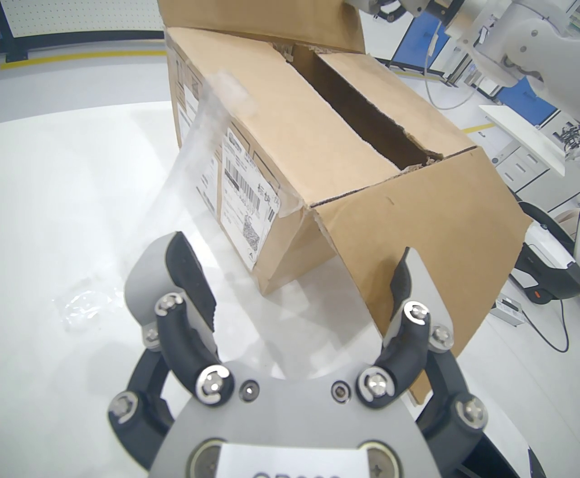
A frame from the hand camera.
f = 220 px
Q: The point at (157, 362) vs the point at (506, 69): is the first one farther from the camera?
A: No.
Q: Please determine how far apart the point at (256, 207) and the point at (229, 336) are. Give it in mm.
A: 141
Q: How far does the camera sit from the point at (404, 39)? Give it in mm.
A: 3112
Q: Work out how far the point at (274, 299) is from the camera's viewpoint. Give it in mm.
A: 255
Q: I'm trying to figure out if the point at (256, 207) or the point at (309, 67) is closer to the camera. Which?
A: point at (256, 207)
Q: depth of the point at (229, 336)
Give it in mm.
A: 220
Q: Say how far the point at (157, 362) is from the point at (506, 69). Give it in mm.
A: 460
